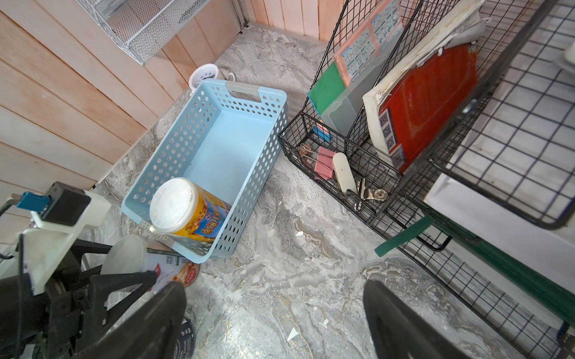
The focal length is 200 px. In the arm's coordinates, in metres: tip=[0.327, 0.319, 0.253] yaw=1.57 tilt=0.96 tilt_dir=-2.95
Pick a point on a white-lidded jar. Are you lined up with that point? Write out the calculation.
White-lidded jar: pixel (188, 212)
Going straight down, the gripper lands at: (318, 288)
Error right in the image: about -0.139 m
Error up in the image: about 0.077 m
Image right, in the arm's axes = (cos(yaw), sin(yaw)) = (cos(1.57), sin(1.57)) = (0.001, 1.000)
Image up, in the arm's axes = (-sin(yaw), cos(yaw)) = (-1.000, 0.001)
Move = error right * image right + error up * image up = -0.139 * (0.001, 1.000) + 0.077 * (-1.000, 0.001) = (-0.077, -0.139) m
Goal = tip + move = (0.327, 0.319) + (-0.077, -0.139) = (0.250, 0.180) m
Length of the move = sqrt((-0.077)^2 + (-0.139)^2) = 0.159 m
Lined up (within 0.02 m)? 0.159 >= 0.02, so no
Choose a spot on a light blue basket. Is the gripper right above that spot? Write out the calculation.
Light blue basket: pixel (218, 147)
Going straight down, the gripper lands at: (318, 288)
Error right in the image: about -0.205 m
Error up in the image: about 0.270 m
Image right, in the arm's axes = (cos(yaw), sin(yaw)) = (cos(1.57), sin(1.57)) = (0.001, 1.000)
Image up, in the arm's axes = (-sin(yaw), cos(yaw)) = (-1.000, 0.001)
Move = error right * image right + error up * image up = -0.205 * (0.001, 1.000) + 0.270 * (-1.000, 0.001) = (-0.270, -0.205) m
Goal = tip + move = (0.327, 0.319) + (-0.270, -0.205) = (0.057, 0.114) m
Length of the move = sqrt((-0.270)^2 + (-0.205)^2) = 0.339 m
Lined up (within 0.02 m)? 0.339 >= 0.02, so no
